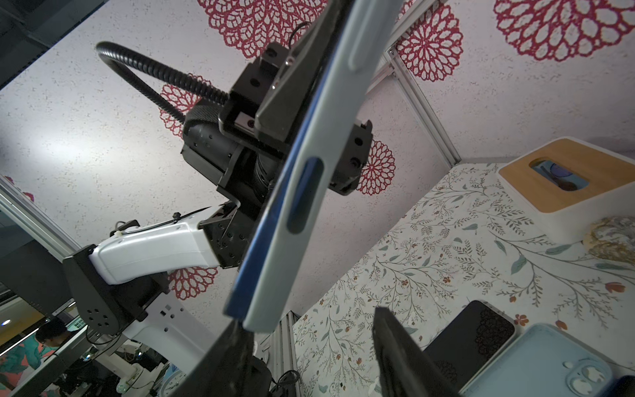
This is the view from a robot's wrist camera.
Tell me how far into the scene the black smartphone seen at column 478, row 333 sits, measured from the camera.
around 0.327 m

